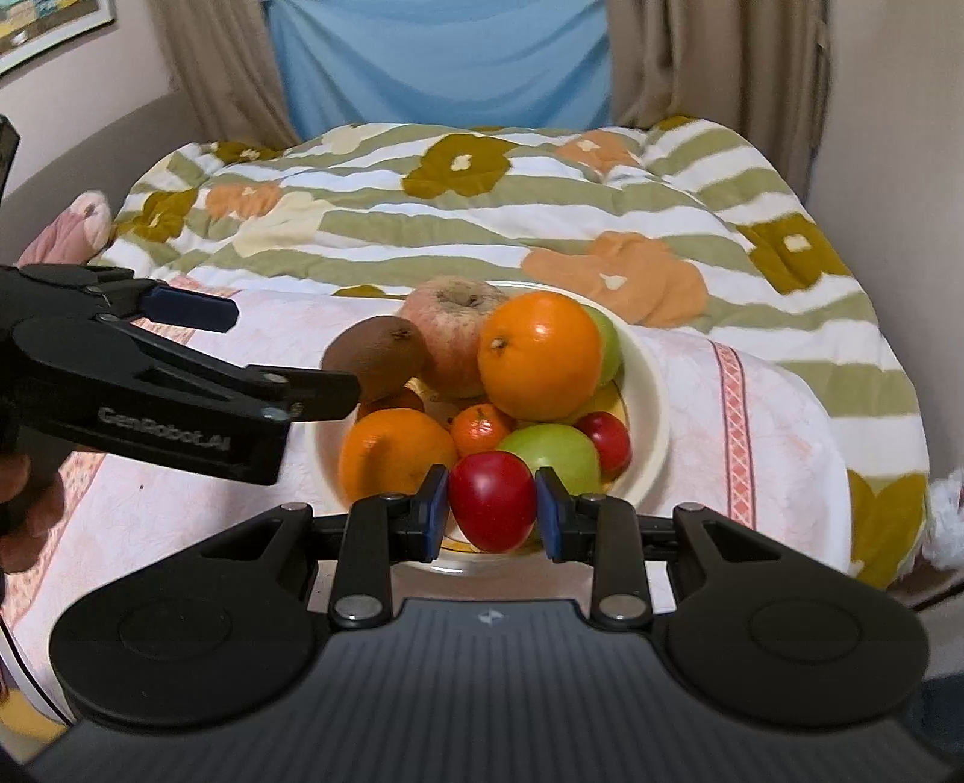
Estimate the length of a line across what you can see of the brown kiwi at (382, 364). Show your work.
Real span: about 3.9 cm
Edge pixels: (352, 326), (402, 389)
Apparent span = sqrt((402 - 352)^2 + (389 - 326)^2) = 80 px
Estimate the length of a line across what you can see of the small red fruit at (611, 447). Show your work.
Real span: about 3.4 cm
Edge pixels: (591, 413), (625, 469)
Apparent span = sqrt((625 - 591)^2 + (469 - 413)^2) = 66 px
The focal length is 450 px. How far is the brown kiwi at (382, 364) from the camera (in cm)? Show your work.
Depth = focal length * real span / apparent span = 450 * 3.9 / 80 = 21.9 cm
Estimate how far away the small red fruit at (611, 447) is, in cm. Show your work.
Depth = focal length * real span / apparent span = 450 * 3.4 / 66 = 23.2 cm
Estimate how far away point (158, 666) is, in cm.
3.5
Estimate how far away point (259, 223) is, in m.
0.90
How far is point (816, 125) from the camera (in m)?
0.87
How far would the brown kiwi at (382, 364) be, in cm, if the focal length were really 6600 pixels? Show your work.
Depth = focal length * real span / apparent span = 6600 * 3.9 / 80 = 321.8 cm
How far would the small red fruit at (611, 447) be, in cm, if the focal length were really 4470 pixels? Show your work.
Depth = focal length * real span / apparent span = 4470 * 3.4 / 66 = 230.3 cm
